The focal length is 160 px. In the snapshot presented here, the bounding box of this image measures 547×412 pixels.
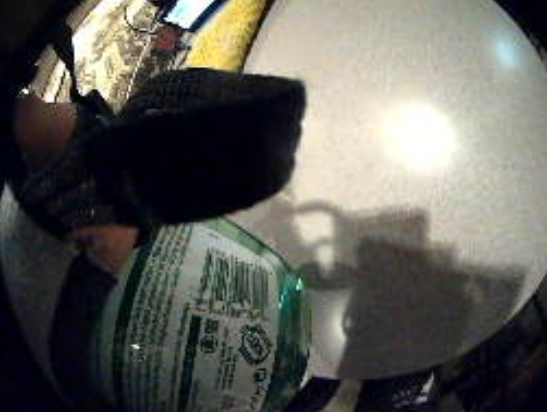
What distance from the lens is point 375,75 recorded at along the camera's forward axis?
2.37 inches

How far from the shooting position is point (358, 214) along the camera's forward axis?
73 mm

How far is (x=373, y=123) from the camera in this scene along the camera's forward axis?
0.065 m

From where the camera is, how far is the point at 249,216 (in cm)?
12.4

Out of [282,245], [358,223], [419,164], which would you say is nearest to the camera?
[419,164]

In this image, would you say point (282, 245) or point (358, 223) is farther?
point (282, 245)

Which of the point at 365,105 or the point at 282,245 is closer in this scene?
the point at 365,105

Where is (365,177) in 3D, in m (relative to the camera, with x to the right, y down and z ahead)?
(0.043, -0.014, 0.071)

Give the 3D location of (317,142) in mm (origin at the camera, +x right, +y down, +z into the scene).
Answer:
(24, -36, 88)

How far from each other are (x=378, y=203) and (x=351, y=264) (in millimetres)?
34

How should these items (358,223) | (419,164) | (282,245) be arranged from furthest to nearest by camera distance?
(282,245) > (358,223) > (419,164)

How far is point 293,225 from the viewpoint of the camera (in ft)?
0.325

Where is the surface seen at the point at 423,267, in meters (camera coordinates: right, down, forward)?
(0.066, 0.027, 0.051)

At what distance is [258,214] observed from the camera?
0.118 m

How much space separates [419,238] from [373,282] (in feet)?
0.102

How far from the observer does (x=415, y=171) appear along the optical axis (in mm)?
55

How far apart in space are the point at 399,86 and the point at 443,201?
0.059m

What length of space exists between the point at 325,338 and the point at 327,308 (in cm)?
2.7

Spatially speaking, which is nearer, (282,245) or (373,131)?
(373,131)

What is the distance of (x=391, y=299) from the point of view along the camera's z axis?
2.37 inches

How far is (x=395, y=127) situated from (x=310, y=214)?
6.3 cm

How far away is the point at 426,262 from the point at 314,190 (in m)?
0.068

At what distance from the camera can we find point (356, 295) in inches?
2.88
